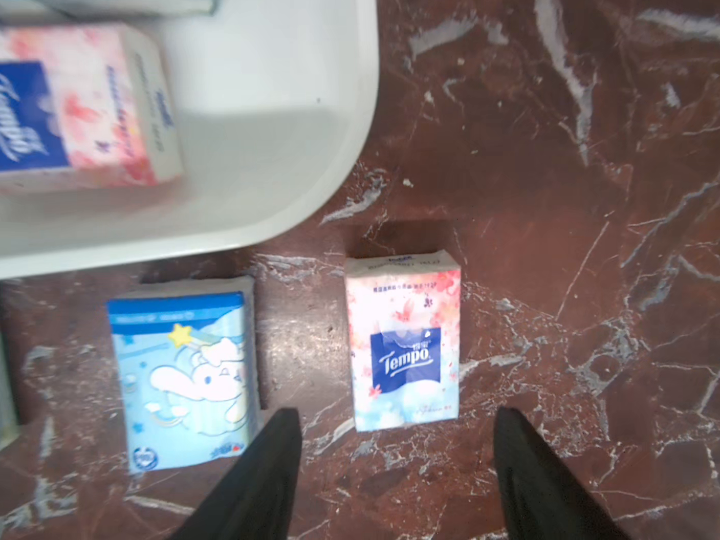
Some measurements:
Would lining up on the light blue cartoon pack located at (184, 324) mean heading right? No
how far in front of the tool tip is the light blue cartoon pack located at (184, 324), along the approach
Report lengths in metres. 0.049m
